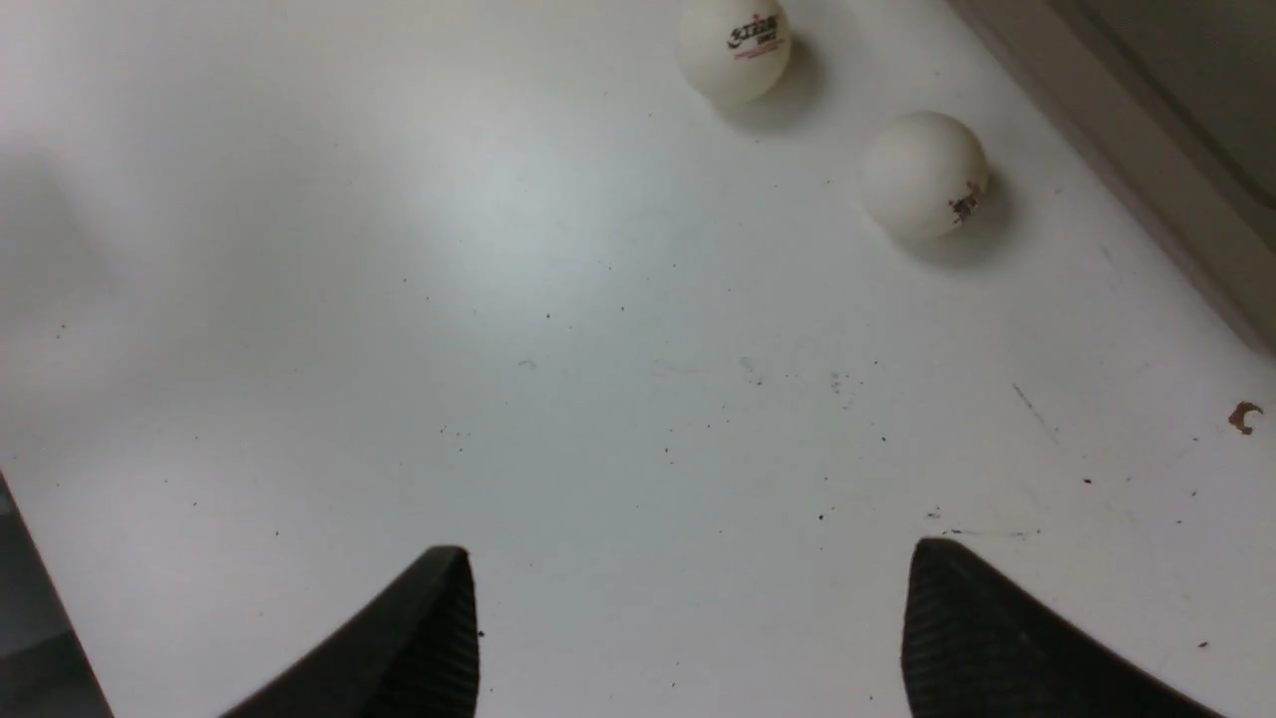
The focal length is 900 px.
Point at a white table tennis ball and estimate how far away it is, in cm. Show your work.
Pixel: (733, 31)
Endpoints: (677, 52), (791, 52)
Apparent span = 791 − 677 = 114 px
Actual span ≈ 3.8 cm
Distance = focal length × actual span / apparent span = 900 × 3.8 / 114 = 30.0 cm
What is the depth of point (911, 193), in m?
0.284
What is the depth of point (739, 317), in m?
0.324
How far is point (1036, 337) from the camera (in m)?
0.304
